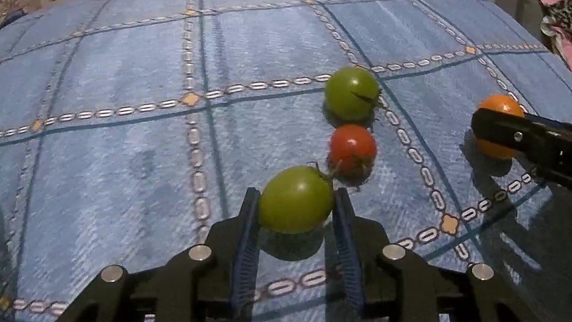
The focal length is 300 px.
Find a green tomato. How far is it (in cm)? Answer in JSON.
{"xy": [296, 202], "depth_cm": 10.5}
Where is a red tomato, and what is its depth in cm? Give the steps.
Pixel: (352, 145)
Edge pixels: (351, 174), (355, 125)
Size in the image = sqrt((355 - 351)^2 + (174 - 125)^2) = 49 px
Physical size: about 2.6 cm
Depth = focal length * physical size / size in the image = 300 * 2.6 / 49 = 15.9 cm
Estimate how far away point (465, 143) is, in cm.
17.7
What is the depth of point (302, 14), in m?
0.276
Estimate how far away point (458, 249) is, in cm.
12.7
